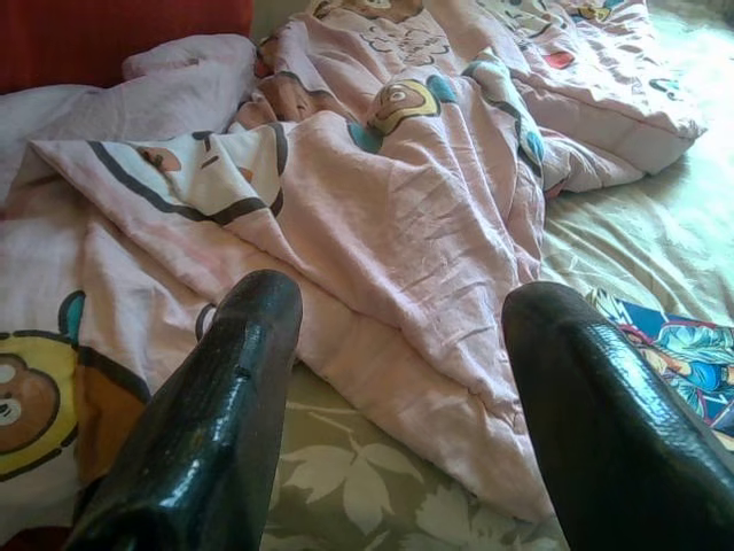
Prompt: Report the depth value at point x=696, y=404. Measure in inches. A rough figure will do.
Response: 13 inches

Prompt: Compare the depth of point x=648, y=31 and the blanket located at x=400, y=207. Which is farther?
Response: point x=648, y=31

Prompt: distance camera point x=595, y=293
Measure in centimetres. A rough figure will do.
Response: 37 centimetres

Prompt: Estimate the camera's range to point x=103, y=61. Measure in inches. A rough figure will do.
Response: 17 inches

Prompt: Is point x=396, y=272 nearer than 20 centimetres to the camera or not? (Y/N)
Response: N

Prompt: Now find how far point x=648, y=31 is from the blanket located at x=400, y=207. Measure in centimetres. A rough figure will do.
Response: 83 centimetres

